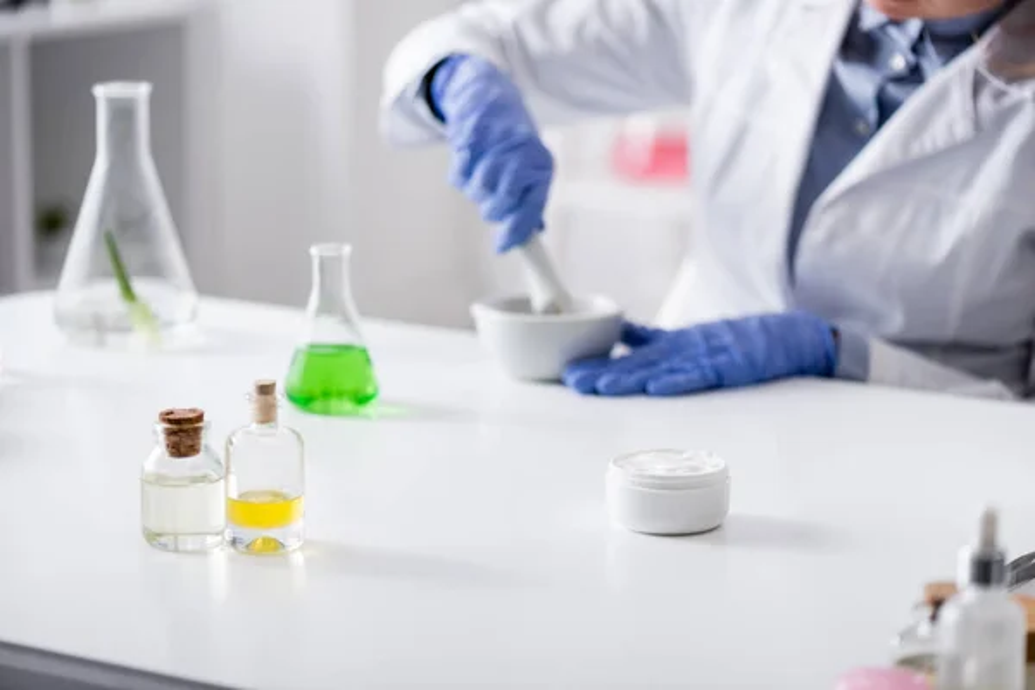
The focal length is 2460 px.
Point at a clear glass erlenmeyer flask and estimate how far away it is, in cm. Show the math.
Location: (125, 235)
Endpoints: (121, 83), (125, 335)
Size in the image = √((125 − 121)² + (335 − 83)²) = 252 px
Actual size ≈ 18.3 cm
Depth = focal length × actual size ÷ size in the image = 2460 × 18.3 ÷ 252 = 178.6 cm
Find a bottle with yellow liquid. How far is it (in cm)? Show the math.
Location: (264, 480)
Endpoints: (264, 382), (264, 552)
Size in the image = 552 − 382 = 170 px
Actual size ≈ 9.6 cm
Depth = focal length × actual size ÷ size in the image = 2460 × 9.6 ÷ 170 = 138.9 cm
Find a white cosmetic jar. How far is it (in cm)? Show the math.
Location: (668, 492)
Endpoints: (608, 490), (728, 492)
Size in the image = √((728 − 608)² + (492 − 490)²) = 120 px
Actual size ≈ 7.0 cm
Depth = focal length × actual size ÷ size in the image = 2460 × 7.0 ÷ 120 = 143.5 cm
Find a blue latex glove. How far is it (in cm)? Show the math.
Location: (713, 357)
Endpoints: (564, 375), (834, 340)
Size in the image = √((834 − 564)² + (375 − 340)²) = 272 px
Actual size ≈ 19.3 cm
Depth = focal length × actual size ÷ size in the image = 2460 × 19.3 ÷ 272 = 174.6 cm
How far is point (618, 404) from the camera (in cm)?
168.7
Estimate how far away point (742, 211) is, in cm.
203.0
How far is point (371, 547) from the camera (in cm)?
139.0
